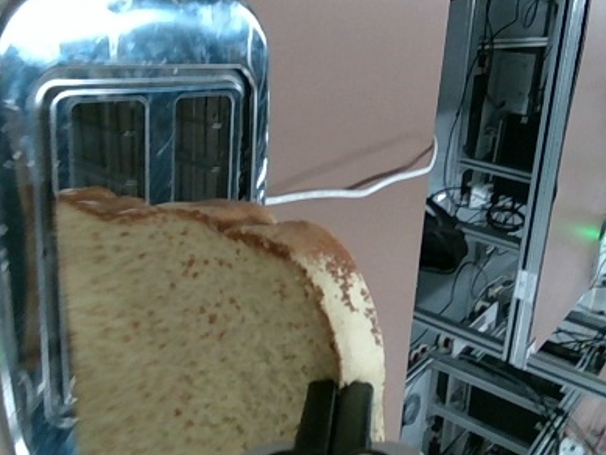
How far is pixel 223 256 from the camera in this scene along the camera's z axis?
168 millimetres

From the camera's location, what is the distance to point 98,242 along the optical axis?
0.643ft

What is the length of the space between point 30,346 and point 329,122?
0.452 meters

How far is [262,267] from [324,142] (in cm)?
52.2

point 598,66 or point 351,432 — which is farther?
point 598,66

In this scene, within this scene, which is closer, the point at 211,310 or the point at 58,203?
the point at 211,310

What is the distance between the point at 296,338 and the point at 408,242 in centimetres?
73.6

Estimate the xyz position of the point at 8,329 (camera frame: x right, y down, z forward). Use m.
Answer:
(-0.119, 0.041, 0.265)

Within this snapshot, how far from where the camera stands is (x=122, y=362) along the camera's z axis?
0.646 feet

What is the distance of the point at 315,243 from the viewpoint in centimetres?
16.1

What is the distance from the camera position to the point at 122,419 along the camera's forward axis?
200 mm

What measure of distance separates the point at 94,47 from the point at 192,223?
12.0 centimetres

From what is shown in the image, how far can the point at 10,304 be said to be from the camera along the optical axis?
26.2cm

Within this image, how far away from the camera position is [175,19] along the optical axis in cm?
27.7

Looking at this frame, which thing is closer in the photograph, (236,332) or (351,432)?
(351,432)

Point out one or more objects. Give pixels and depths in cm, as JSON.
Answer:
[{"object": "brown bread", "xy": [189, 346], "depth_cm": 18.0}, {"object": "toaster", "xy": [126, 21], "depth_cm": 26.0}]

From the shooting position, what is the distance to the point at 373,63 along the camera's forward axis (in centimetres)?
69.6

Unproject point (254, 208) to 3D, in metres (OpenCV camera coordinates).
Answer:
(-0.014, -0.006, 0.190)
